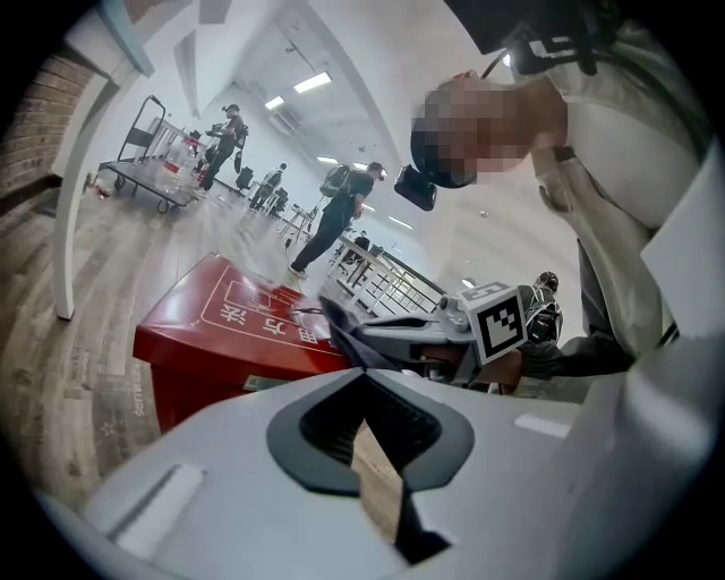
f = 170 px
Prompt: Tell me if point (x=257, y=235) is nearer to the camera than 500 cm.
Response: yes

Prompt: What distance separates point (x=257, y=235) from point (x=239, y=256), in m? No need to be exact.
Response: They're about 1.26 m apart.

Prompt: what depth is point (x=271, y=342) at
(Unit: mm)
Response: It's 132 mm away.

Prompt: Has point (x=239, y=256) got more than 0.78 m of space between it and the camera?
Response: yes

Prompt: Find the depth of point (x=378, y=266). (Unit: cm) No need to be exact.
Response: Depth: 218 cm.

